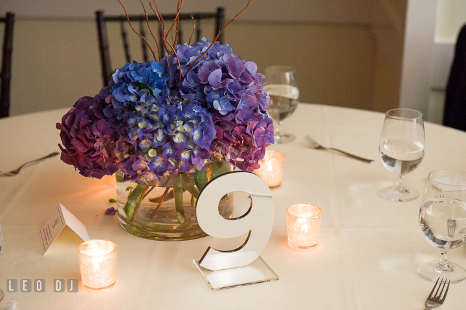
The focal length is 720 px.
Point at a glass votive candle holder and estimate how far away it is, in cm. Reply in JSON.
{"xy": [98, 264], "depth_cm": 96.8}
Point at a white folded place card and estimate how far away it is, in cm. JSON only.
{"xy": [61, 228], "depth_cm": 106.1}
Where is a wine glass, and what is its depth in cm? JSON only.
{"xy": [401, 149], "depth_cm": 123.2}
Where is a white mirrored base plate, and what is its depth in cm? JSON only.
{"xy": [238, 275], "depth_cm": 102.0}
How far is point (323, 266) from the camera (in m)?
1.037
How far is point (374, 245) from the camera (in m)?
1.087
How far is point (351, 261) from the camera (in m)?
1.048
